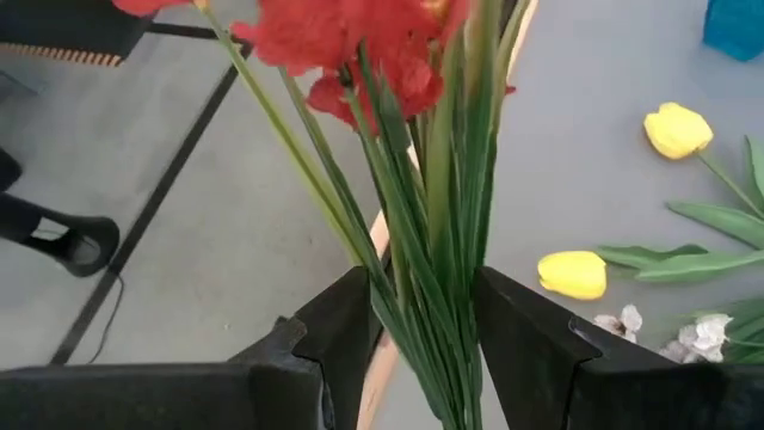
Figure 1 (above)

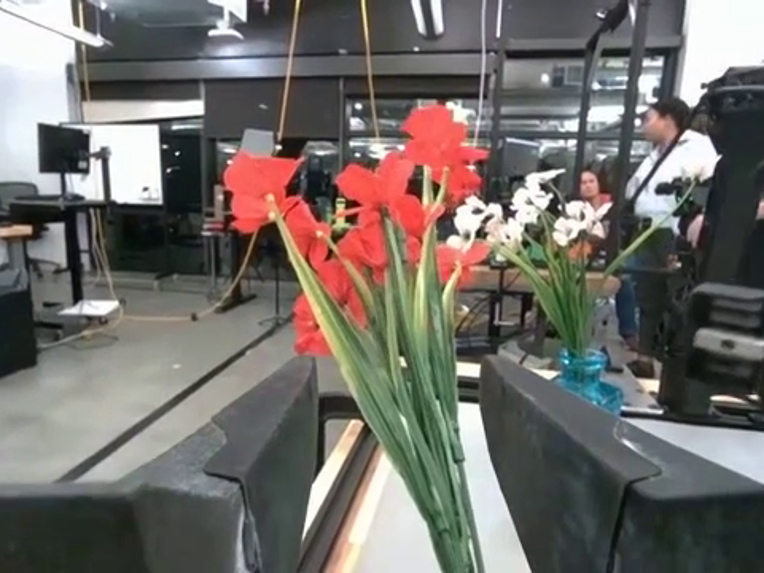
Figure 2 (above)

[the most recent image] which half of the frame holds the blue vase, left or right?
right

